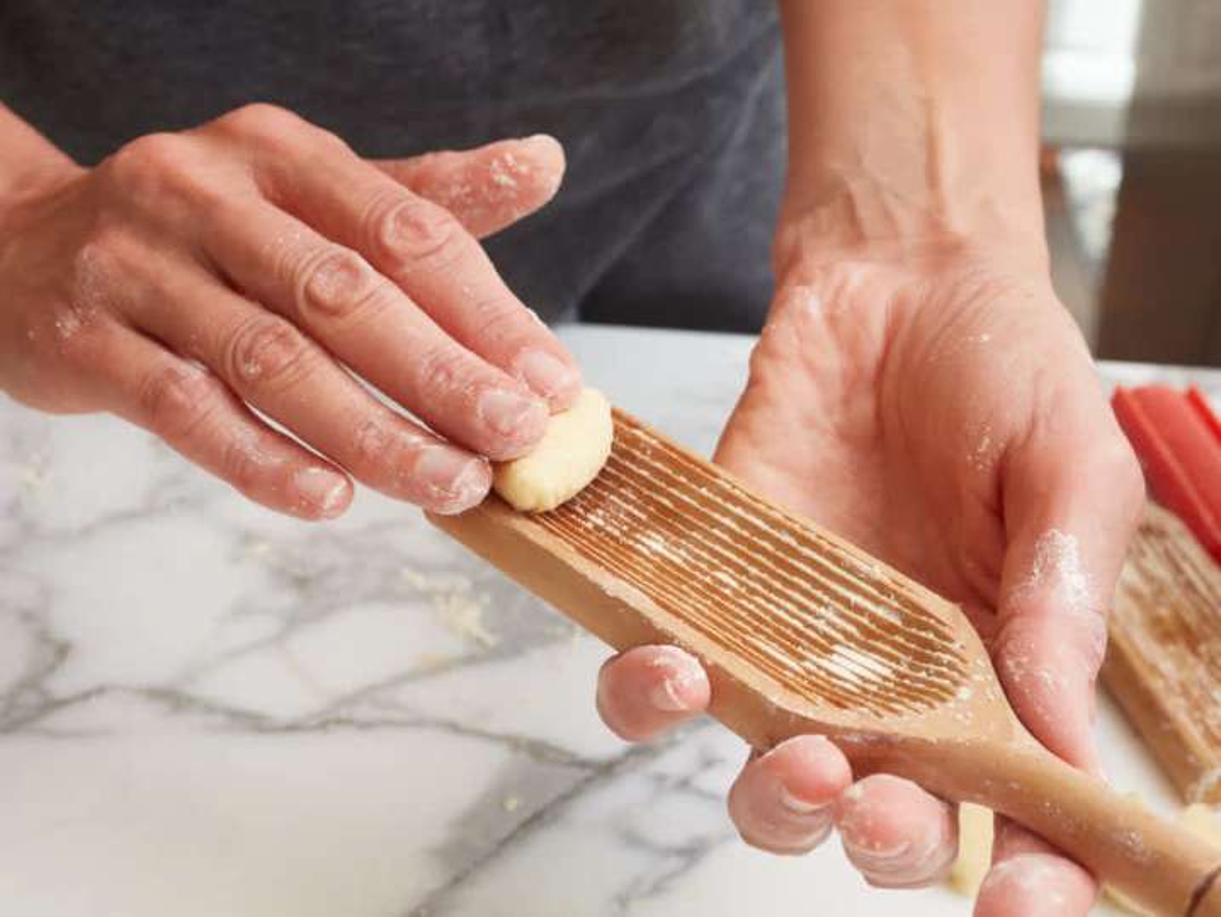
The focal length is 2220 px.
Which would the camera see as farther away: point [393, 315] or point [346, 46]? Reply in plain English.
Farther: point [346, 46]
Camera-to-raw dough piece near [560, 456] range? Measure in inches. Reply in plain English.
Around 17.0 in.
Guess how far point [1158, 744] is from the lens. Measure in inches. Reply in plain English.
Looks like 19.1 in.
Can you tell how far point [41, 364] is from the camera? Measure in inches. Reply in plain English.
Approximately 18.4 in.
